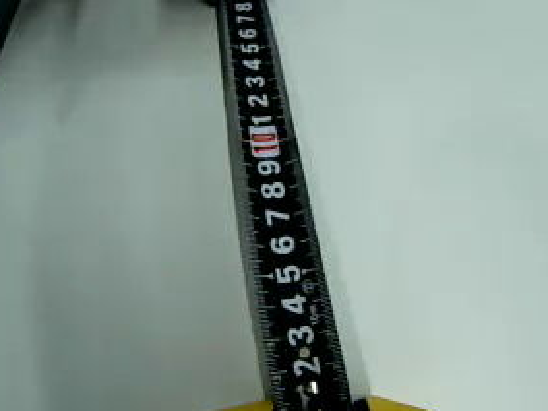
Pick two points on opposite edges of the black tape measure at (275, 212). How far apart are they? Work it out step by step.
Real size ≈ 2.1 cm
Edge pixels: (240, 220), (308, 206)
Size in pixels = sqrt((308 - 240)^2 + (220 - 206)^2) = 69 px
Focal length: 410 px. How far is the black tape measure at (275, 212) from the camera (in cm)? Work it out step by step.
Depth = focal length * real size / size in pixels = 410 * 2.1 / 69 = 12.5 cm
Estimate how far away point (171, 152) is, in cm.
15.9
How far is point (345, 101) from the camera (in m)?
0.165
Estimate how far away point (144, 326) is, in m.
0.135
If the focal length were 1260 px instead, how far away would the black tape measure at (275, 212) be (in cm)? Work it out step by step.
Depth = focal length * real size / size in pixels = 1260 * 2.1 / 69 = 38.3 cm
